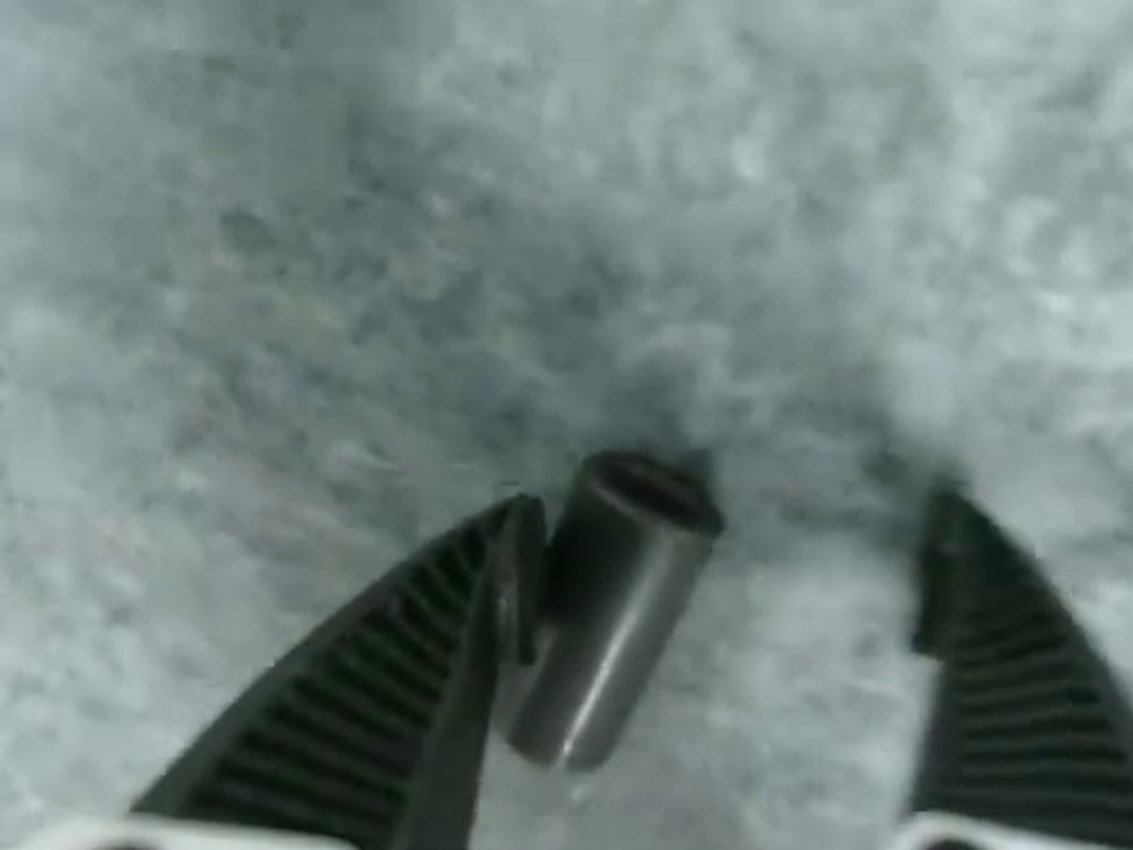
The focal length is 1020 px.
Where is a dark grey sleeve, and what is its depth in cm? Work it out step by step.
Pixel: (615, 601)
Opposite edges: (550, 765), (663, 464)
Size in pixels = sqrt((663 - 550)^2 + (765 - 464)^2) = 322 px
Real size ≈ 3.7 cm
Distance = focal length * real size / size in pixels = 1020 * 3.7 / 322 = 11.7 cm
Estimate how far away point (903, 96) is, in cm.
10.9
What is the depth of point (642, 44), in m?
0.114
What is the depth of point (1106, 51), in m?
0.104
